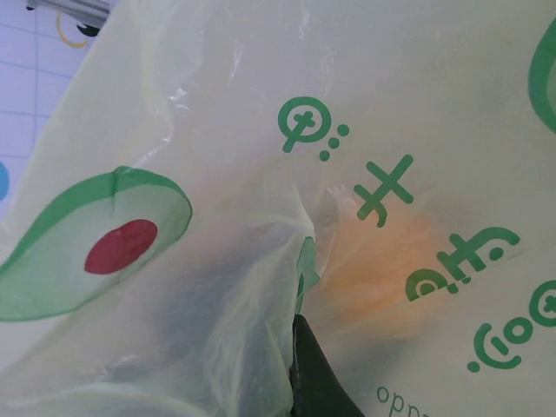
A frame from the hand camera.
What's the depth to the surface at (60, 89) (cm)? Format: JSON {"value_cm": 69.7}
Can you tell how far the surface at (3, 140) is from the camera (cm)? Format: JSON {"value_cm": 63.6}
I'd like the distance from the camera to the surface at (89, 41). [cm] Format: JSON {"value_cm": 73.3}
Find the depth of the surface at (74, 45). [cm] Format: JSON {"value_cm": 71.4}
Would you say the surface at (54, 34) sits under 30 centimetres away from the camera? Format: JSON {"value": false}
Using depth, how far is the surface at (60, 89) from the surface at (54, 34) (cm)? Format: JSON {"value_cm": 11.0}
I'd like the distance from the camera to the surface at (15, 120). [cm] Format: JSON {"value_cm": 64.8}
